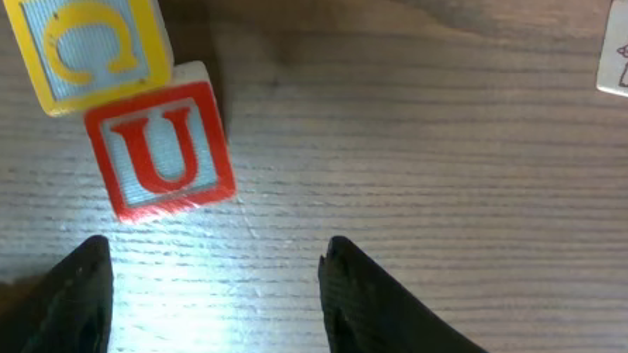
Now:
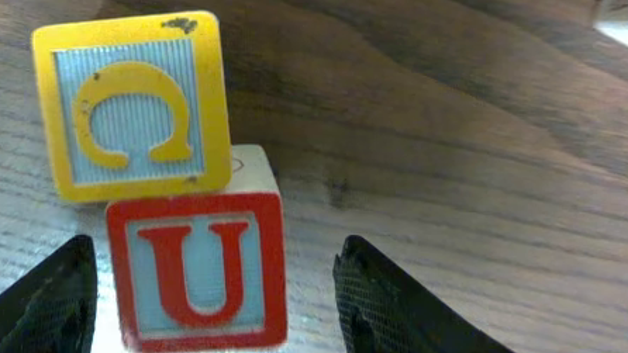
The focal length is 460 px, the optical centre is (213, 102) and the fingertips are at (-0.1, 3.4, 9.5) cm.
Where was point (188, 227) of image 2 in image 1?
[146, 118]
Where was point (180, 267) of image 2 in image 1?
[146, 150]
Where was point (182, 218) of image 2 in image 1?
[140, 112]
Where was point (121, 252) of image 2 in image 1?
[100, 146]
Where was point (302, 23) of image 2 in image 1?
out of view
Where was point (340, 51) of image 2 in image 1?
out of view
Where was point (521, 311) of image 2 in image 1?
[429, 157]
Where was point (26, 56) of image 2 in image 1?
[0, 23]
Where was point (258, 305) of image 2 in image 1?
[210, 171]
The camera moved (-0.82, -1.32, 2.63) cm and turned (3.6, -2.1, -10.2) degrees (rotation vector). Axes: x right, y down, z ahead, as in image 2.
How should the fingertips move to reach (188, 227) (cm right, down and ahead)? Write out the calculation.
Match in image 1: (146, 118)
Lens distortion: small
Corrected for the turn = (146, 118) rotated by (-3.6, 2.1, 10.2) degrees = (159, 136)
Shift in y = 136 - 227 = -91 px
Pixels from centre = 136 - 102 = 34 px
Depth = (focal length * move down - pixels from centre * move ahead) / shift = (460 * (-1.32) - 34 * 2.63) / (-91) = (-607.2 - 89.42) / (-91) = -696.62 / (-91) = 7.7 cm
Right of the camera = (x - centre x) * depth / focal length = (188 - 213) * 7.7 / 460 = -0.4 cm
Down from the camera = (y - centre y) * depth / focal length = (227 - 102) * 7.7 / 460 = 2.1 cm
Offset = (right, down, depth) - fingertips = (-0.4, 2.1, 7.7) - (-0.1, 3.4, 9.5) = (-0.3, -1.3, -1.8) cm
Between the fingers? no
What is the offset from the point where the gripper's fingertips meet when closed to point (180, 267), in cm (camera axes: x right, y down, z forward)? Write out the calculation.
Match in image 1: (146, 150)
Lens distortion: small
Corrected for the turn = (146, 150) rotated by (-3.6, 2.1, 10.2) degrees = (153, 168)
Shift in y = 168 - 267 = -99 px
Pixels from centre = 168 - 102 = 66 px
Depth = (focal length * move down - pixels from centre * move ahead) / shift = (460 * (-1.32) - 66 * 2.63) / (-99) = (-607.2 - 173.58) / (-99) = -780.78 / (-99) = 7.9 cm
Right of the camera = (x - centre x) * depth / focal length = (180 - 213) * 7.9 / 460 = -0.6 cm
Down from the camera = (y - centre y) * depth / focal length = (267 - 102) * 7.9 / 460 = 2.8 cm
Offset = (right, down, depth) - fingertips = (-0.6, 2.8, 7.9) - (-0.1, 3.4, 9.5) = (-0.5, -0.6, -1.6) cm
Between the fingers? maybe
